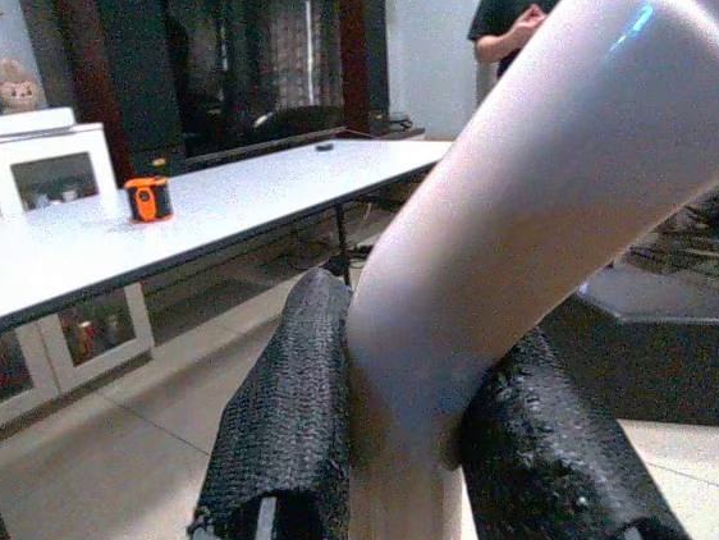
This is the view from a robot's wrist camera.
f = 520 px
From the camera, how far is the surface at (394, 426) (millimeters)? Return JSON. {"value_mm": 75}
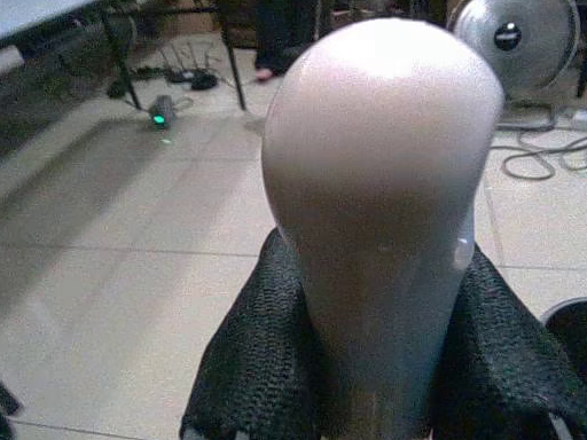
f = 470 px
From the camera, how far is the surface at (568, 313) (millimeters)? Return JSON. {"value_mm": 721}
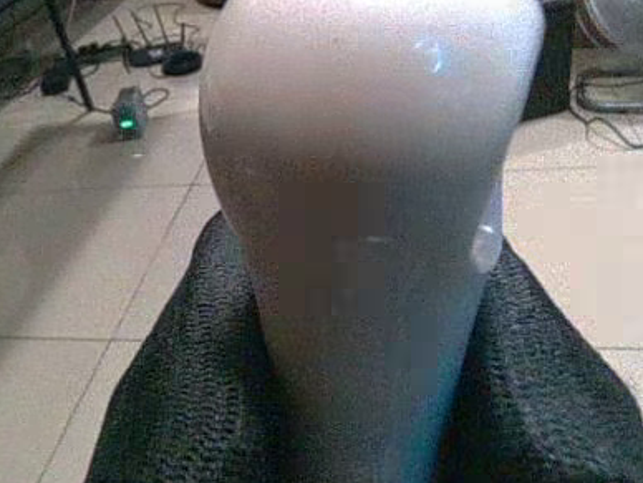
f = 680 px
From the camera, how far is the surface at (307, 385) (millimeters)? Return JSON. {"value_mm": 63}
